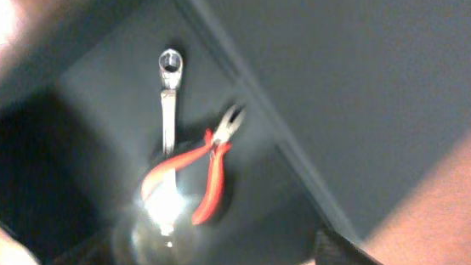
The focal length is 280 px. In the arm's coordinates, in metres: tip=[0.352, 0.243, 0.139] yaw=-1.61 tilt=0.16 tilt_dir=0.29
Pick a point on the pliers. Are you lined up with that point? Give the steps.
Pliers: at (216, 145)
Going straight down, the gripper lands at: (226, 139)
Offset right in the picture ≈ -0.008 m
Offset up in the picture ≈ -0.006 m
Picture right, in the arm's axes = (cos(yaw), sin(yaw)) = (cos(-1.61), sin(-1.61)) = (-0.039, -0.999)
Picture up, in the arm's axes = (-sin(yaw), cos(yaw)) = (0.999, -0.039)
Move = offset right · picture right + offset up · picture up = -0.008 · (-0.039, -0.999) + (-0.006) · (0.999, -0.039) = (-0.006, 0.008) m
Goal = tip + move = (0.352, 0.243) + (-0.006, 0.008) = (0.346, 0.251) m
Distance to move = √((-0.006)² + 0.008²) = 0.010 m
Lined up (within 0.02 m)? 0.010 < 0.02, so yes
